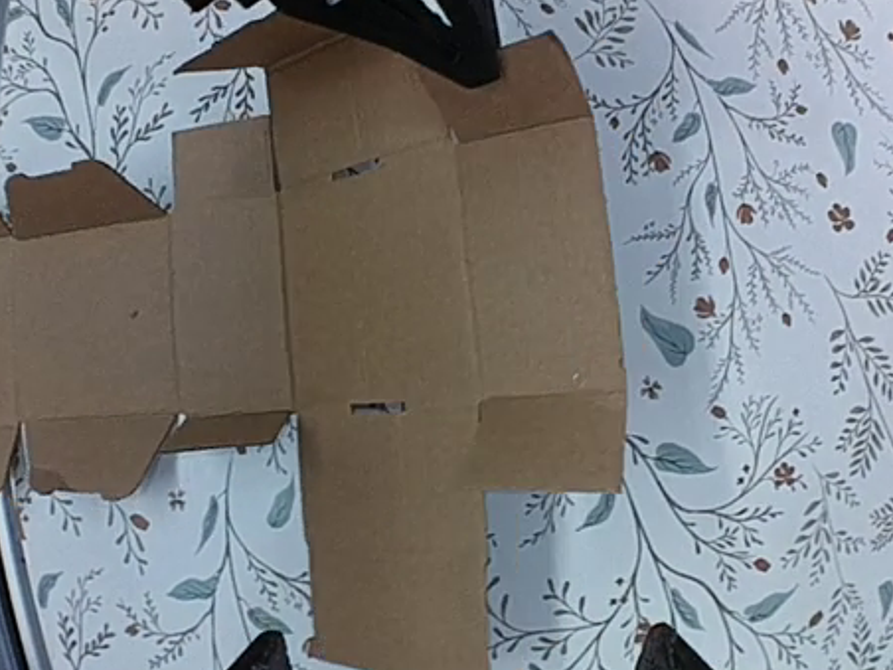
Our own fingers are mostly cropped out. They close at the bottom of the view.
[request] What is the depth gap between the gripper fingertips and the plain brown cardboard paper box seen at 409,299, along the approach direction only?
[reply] Something like 18.9 cm.
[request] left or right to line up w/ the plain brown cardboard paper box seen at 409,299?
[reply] I'm going with left.
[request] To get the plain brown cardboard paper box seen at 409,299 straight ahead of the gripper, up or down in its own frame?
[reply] Move down.
